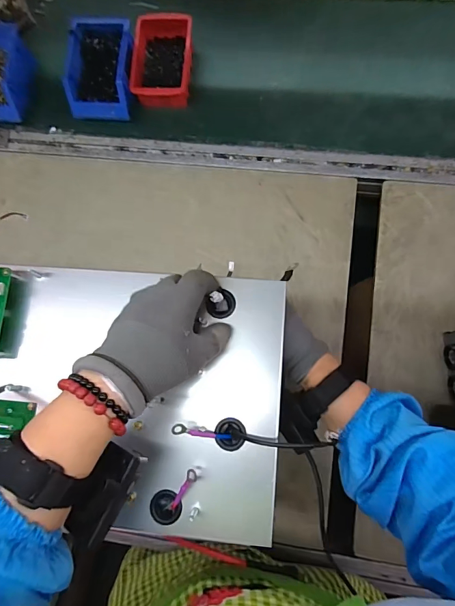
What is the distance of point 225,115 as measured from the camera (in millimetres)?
684

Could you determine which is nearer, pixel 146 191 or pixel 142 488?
pixel 142 488

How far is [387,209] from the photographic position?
2.090 feet

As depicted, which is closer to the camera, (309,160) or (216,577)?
(216,577)

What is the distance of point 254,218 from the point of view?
659mm

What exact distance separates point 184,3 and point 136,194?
0.38 meters

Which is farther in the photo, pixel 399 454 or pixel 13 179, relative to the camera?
pixel 13 179

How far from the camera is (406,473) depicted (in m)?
0.33

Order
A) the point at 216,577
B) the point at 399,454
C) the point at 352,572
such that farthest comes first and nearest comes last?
1. the point at 352,572
2. the point at 216,577
3. the point at 399,454

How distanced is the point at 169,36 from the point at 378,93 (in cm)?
39.3

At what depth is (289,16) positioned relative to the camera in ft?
2.27

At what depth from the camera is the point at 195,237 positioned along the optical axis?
66.5cm

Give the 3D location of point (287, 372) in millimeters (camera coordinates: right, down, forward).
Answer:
(64, 74, 404)

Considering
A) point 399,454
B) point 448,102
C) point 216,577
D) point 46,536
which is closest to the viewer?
point 46,536

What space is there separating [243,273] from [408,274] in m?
0.27

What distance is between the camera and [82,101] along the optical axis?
663 mm

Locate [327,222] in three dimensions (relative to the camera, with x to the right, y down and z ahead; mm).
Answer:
(169, -137, 644)

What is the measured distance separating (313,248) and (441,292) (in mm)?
213

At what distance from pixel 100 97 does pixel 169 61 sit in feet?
0.46

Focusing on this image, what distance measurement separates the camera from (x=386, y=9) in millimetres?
683

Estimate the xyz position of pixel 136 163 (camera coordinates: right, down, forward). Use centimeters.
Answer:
(-16.6, -25.4, 69.3)

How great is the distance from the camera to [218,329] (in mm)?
350

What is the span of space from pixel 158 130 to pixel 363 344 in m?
0.53
